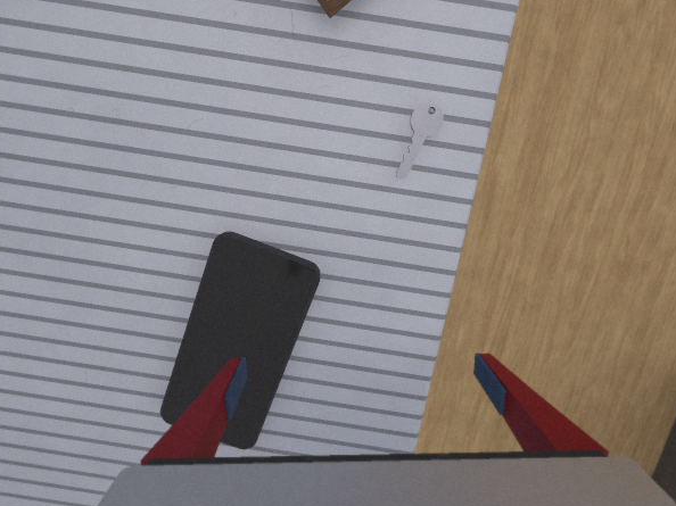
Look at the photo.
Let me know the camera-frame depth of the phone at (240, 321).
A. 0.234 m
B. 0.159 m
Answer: A. 0.234 m
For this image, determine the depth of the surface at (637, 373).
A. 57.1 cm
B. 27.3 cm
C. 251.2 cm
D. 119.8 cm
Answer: D. 119.8 cm
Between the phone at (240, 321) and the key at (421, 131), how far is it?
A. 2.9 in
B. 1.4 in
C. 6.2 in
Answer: C. 6.2 in
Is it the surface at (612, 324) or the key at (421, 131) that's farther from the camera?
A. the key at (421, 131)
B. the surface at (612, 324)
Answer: B. the surface at (612, 324)
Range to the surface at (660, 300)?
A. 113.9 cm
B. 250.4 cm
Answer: A. 113.9 cm
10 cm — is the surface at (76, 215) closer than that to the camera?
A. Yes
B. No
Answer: B. No
